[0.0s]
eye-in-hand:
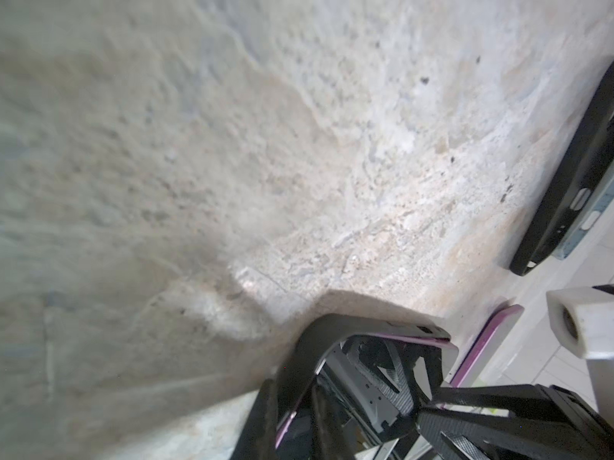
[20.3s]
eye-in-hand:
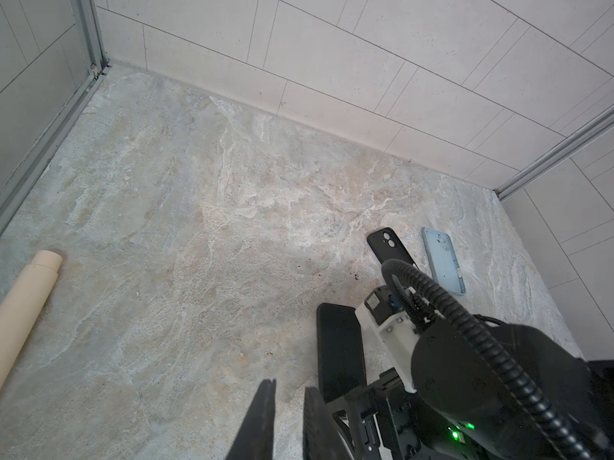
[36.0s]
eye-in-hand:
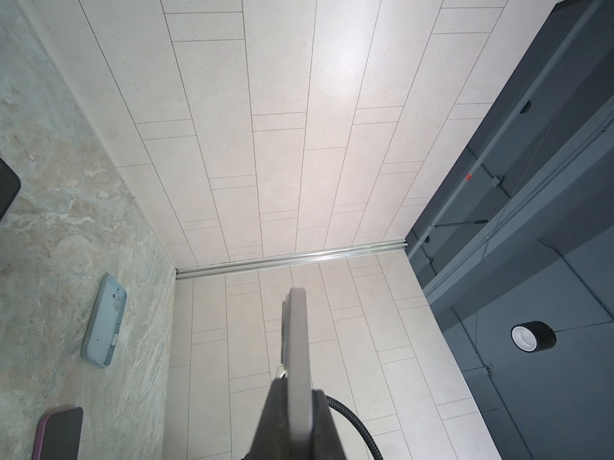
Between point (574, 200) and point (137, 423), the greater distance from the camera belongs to point (574, 200).
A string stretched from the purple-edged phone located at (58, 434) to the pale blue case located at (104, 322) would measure 0.18 metres.
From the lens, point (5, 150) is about 0.30 metres away.
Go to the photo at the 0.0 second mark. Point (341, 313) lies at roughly 0.11 metres from the camera.
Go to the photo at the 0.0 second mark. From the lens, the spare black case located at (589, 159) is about 0.21 metres away.
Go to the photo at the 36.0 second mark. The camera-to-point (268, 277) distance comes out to 0.99 metres.
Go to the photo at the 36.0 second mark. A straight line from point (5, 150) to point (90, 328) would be 0.27 metres long.
